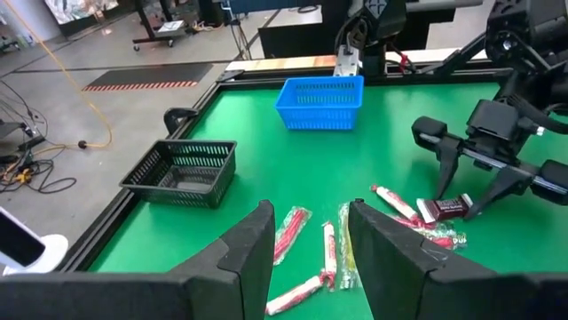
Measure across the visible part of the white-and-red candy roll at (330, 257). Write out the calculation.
Physical span ≈ 8.1 cm
Edges: (330, 222), (330, 288)
Span in pixels = 288 - 222 = 66 px
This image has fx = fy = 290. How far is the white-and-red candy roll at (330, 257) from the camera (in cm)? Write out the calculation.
Depth = focal length · physical span / span in pixels = 290 · 8.1 / 66 = 35.6 cm
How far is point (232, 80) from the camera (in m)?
0.727
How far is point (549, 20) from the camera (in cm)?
31.4
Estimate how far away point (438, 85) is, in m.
0.579
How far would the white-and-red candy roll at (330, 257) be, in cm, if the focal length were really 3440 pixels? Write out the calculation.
Depth = focal length · physical span / span in pixels = 3440 · 8.1 / 66 = 422.2 cm
